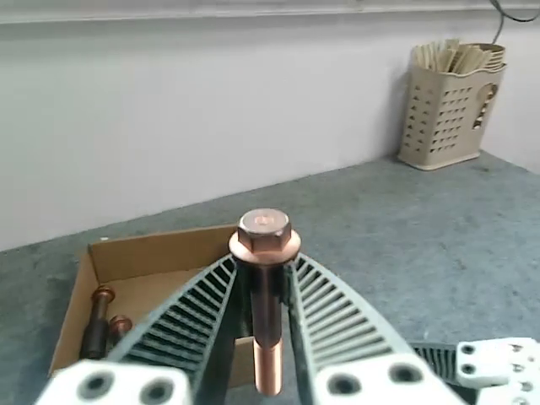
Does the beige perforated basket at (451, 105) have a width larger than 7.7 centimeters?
Yep.
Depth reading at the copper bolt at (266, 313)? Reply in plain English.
Relative to the camera, the copper bolt at (266, 313) sits at a depth of 12.1 centimeters.
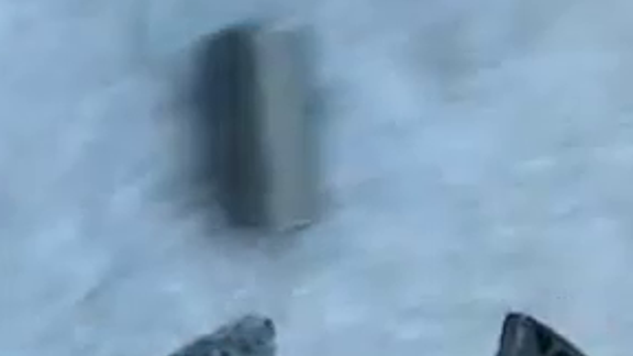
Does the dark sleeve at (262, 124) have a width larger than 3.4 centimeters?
Nope.
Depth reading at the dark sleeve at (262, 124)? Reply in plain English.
Relative to the camera, the dark sleeve at (262, 124) sits at a depth of 16.0 centimeters.
